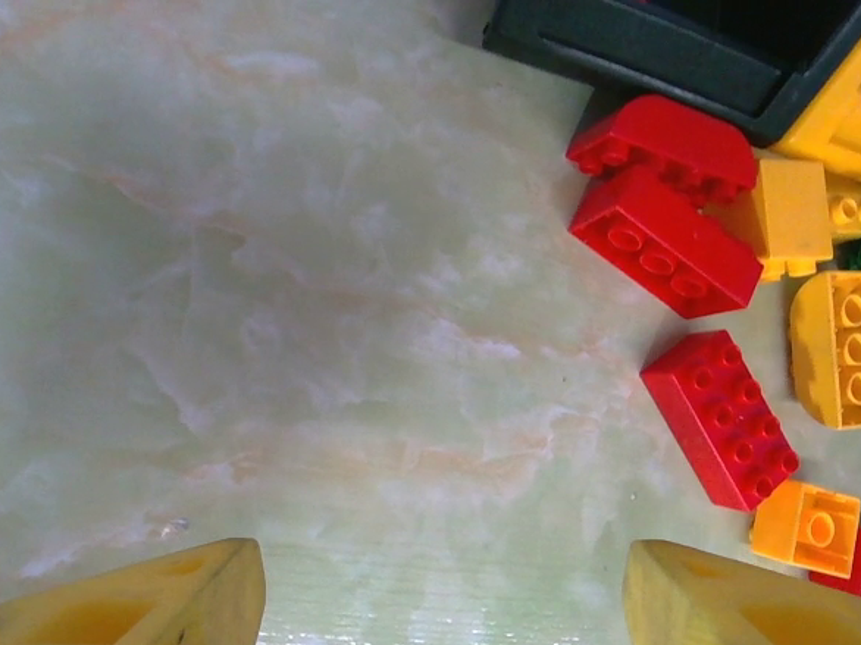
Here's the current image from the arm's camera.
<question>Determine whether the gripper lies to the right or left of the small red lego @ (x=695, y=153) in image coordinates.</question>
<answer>left</answer>
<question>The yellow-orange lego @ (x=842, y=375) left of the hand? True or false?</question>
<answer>false</answer>
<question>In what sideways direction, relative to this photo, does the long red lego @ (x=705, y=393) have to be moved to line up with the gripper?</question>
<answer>left</answer>
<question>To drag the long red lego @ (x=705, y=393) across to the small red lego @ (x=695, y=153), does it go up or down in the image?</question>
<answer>up</answer>
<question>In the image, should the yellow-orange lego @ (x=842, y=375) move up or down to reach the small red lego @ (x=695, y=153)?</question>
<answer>up</answer>
